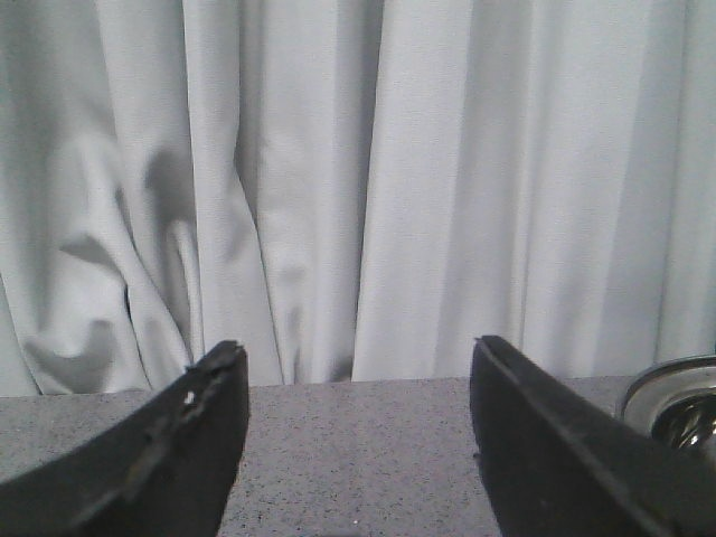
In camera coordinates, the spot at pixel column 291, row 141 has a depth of 53.4 cm.
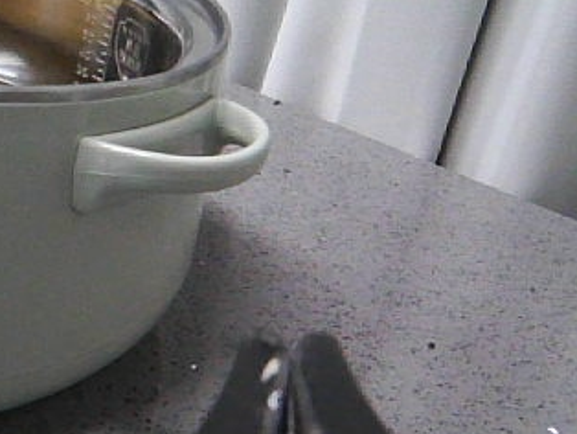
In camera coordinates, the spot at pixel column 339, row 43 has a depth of 65.7 cm.
